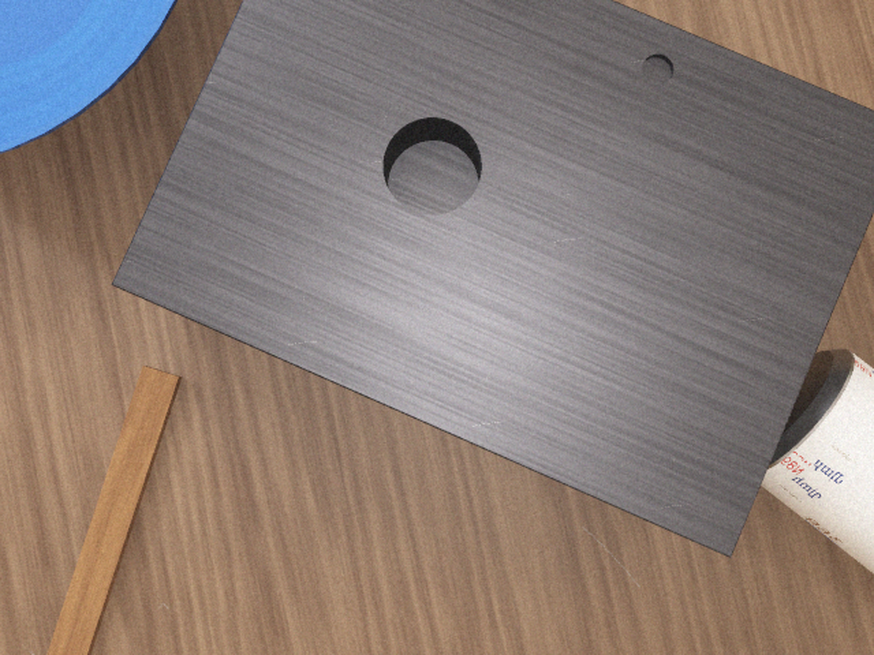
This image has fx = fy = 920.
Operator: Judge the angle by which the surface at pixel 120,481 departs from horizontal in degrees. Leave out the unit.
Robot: 0
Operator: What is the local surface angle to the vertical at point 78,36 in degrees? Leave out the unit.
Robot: 58
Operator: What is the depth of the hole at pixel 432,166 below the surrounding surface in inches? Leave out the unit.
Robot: 1.0
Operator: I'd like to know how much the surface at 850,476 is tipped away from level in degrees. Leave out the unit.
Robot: 24
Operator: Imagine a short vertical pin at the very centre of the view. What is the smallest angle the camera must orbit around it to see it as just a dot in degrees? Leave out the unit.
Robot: 4
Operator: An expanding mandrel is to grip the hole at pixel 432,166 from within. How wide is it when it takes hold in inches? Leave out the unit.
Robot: 1.2
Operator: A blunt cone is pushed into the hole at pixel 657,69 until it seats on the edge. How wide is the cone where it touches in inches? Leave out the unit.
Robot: 0.4
